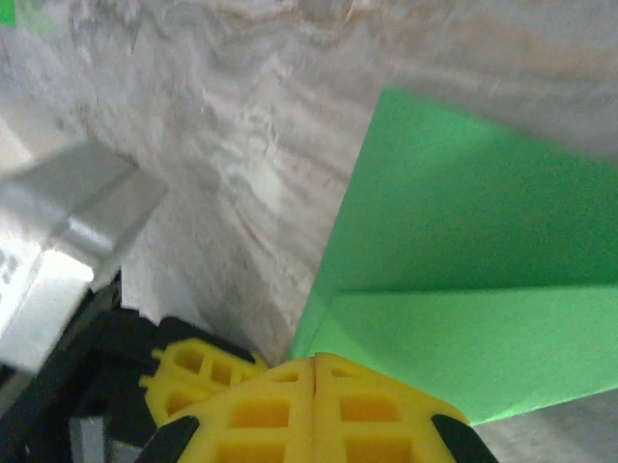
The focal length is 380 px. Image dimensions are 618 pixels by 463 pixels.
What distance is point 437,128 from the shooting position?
0.312 ft

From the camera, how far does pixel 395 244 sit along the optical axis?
0.351ft

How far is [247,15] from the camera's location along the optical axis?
136 mm

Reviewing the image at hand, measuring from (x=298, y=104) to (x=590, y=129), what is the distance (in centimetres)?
8.1

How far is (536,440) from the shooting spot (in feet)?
0.29

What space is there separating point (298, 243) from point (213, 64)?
8.3 cm

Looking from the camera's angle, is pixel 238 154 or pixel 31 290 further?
pixel 238 154

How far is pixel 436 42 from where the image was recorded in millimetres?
92

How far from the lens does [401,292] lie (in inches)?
4.21

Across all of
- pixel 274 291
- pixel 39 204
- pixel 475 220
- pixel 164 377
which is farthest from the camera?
pixel 274 291

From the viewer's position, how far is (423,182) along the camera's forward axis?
0.325ft

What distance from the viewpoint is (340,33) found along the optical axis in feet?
0.36

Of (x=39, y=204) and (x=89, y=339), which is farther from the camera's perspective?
(x=89, y=339)

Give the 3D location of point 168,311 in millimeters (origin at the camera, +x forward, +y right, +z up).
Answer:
(205, -77, -43)

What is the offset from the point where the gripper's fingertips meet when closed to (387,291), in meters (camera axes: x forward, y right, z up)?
(0.017, 0.022, 0.018)

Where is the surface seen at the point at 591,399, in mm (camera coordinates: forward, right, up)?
(80, 60, -36)

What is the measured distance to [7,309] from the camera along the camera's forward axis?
0.258ft

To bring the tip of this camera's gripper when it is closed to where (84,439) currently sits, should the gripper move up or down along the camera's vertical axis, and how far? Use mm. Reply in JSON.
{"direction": "down", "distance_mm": 20}

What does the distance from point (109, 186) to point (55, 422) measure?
0.07 metres

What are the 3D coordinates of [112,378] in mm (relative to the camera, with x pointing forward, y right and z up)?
(112, -59, -44)

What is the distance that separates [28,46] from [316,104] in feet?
1.11

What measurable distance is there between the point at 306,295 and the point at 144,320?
59mm

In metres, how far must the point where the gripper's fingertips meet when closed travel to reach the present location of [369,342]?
0.03

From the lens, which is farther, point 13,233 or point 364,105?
point 364,105

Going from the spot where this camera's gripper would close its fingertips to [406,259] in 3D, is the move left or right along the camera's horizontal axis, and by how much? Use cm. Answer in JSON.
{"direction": "right", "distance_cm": 2.6}

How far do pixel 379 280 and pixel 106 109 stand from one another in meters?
0.21

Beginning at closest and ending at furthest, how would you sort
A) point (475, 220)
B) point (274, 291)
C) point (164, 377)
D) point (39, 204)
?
point (39, 204), point (475, 220), point (164, 377), point (274, 291)
